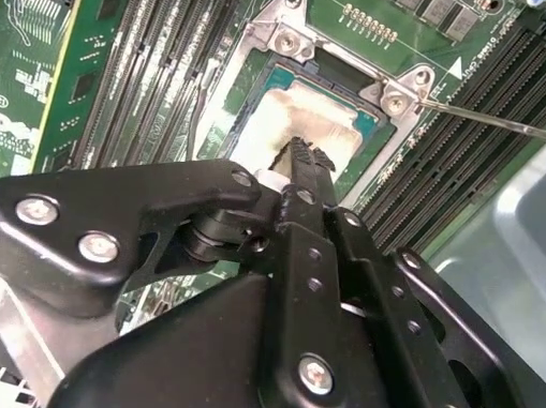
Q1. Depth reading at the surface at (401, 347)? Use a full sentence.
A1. Relative to the camera, the surface at (401, 347) sits at a depth of 7.8 cm.

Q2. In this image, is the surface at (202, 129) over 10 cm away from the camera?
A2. yes

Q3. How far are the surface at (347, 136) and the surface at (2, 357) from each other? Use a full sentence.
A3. A string stretched from the surface at (347, 136) to the surface at (2, 357) would measure 12.9 cm.

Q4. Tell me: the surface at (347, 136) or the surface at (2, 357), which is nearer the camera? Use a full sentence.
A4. Of the surface at (347, 136) and the surface at (2, 357), the shallower in depth is the surface at (2, 357).

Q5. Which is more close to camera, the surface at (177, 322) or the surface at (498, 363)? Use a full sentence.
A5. For the surface at (177, 322) versus the surface at (498, 363), closer to the camera is the surface at (177, 322).

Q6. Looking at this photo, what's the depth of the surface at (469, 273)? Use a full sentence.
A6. Along the camera's viewing axis, the surface at (469, 273) is 18.6 cm out.

